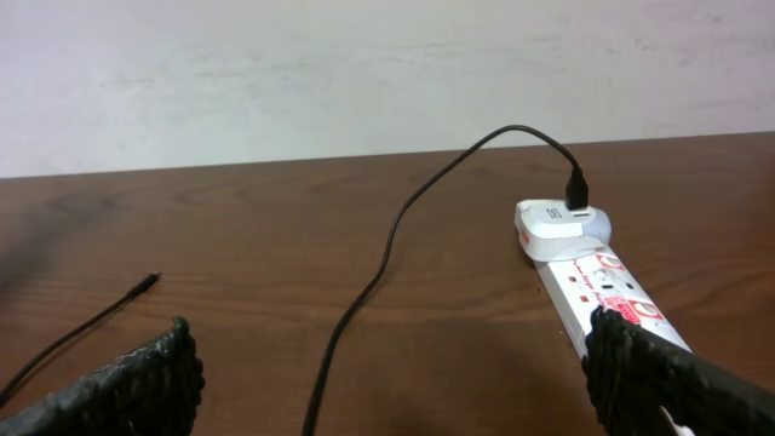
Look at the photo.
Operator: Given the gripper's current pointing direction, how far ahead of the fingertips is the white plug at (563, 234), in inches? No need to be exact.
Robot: About 8 inches along the axis.
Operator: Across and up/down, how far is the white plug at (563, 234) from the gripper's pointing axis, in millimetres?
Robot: Move the gripper 144 millimetres to the right and 74 millimetres down.
